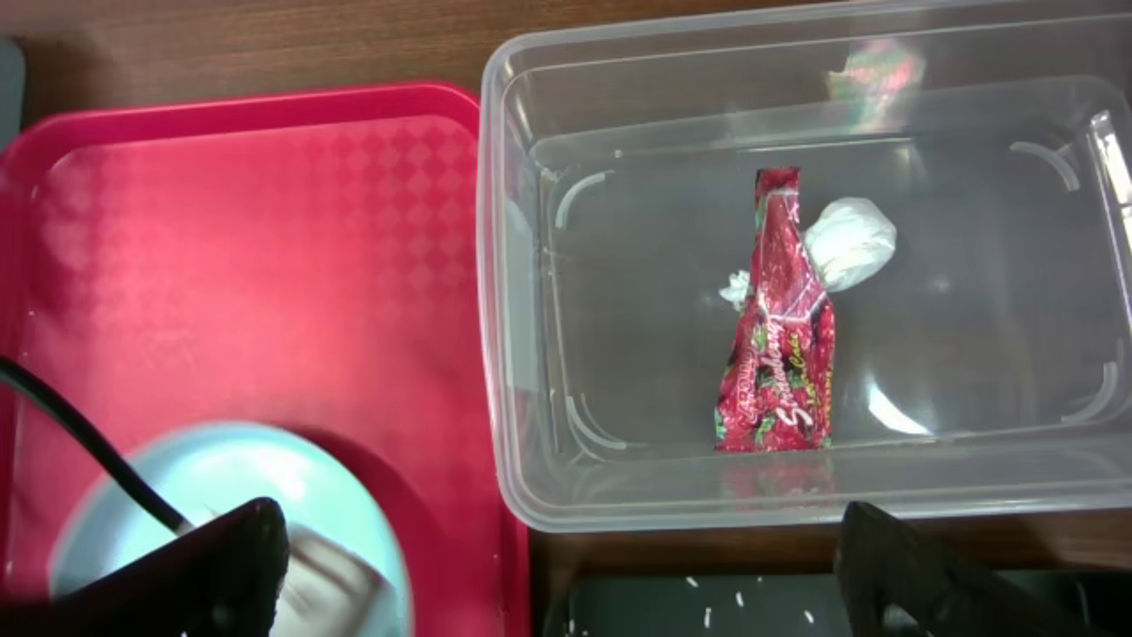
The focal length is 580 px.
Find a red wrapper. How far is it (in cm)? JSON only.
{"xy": [775, 391], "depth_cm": 27.0}
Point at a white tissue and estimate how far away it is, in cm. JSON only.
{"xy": [851, 237], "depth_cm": 26.8}
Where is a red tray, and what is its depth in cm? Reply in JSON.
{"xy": [237, 236], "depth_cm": 32.3}
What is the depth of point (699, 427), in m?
0.294
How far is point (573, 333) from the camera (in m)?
0.304
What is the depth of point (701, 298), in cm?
30.3
